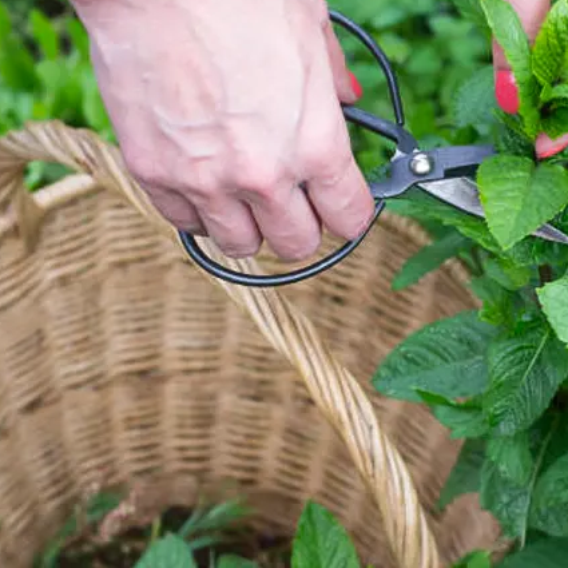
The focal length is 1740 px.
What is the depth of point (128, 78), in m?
0.550
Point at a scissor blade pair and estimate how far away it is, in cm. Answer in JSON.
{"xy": [475, 206], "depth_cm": 62.0}
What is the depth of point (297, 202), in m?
0.576
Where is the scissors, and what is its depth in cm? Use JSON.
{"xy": [398, 179], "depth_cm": 62.3}
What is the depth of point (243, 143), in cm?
54.5
